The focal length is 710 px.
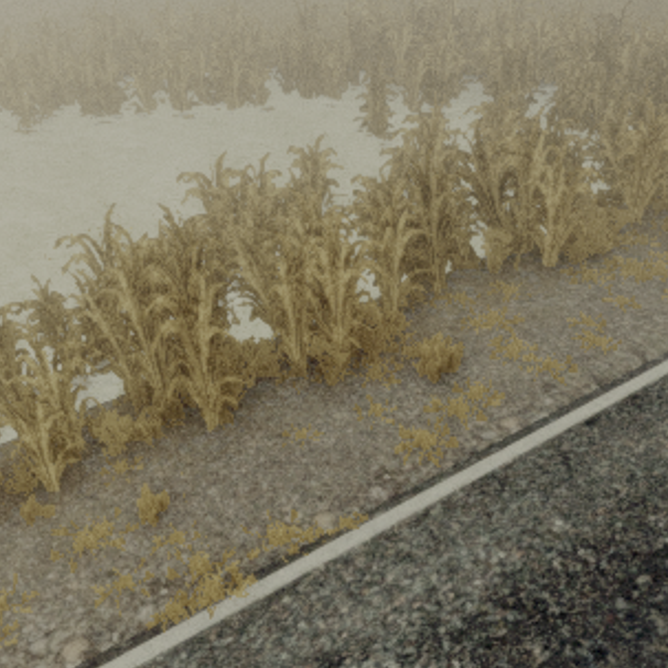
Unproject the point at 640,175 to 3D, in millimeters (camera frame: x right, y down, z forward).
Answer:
(4617, -2385, 11032)

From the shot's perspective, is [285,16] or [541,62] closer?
[541,62]

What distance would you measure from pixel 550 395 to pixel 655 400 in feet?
3.43

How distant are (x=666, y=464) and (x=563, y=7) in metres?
22.8

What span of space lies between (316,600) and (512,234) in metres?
6.86

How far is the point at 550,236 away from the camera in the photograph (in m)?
10.0

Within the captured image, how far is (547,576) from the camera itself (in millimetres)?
5651

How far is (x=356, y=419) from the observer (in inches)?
300

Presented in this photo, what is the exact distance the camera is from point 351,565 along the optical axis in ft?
19.1

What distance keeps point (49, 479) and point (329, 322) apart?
3.86 metres

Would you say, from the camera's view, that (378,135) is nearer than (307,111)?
Yes

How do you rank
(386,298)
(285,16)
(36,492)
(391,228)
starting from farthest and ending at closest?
(285,16), (386,298), (391,228), (36,492)

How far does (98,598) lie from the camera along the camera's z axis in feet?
19.0

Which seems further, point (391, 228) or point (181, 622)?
point (391, 228)

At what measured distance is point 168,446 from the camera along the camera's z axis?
733 centimetres

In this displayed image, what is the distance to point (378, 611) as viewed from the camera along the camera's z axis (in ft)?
17.8

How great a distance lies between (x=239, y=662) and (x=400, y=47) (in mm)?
16824

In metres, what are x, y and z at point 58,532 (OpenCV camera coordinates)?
(-2.55, 1.84, 6.33)

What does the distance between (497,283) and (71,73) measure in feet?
43.0

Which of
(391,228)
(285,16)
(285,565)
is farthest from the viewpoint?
(285,16)

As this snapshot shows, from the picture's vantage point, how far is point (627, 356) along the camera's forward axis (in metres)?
8.45

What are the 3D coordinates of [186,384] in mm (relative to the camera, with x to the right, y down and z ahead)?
(-1485, 514, 6946)

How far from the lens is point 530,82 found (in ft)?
52.6
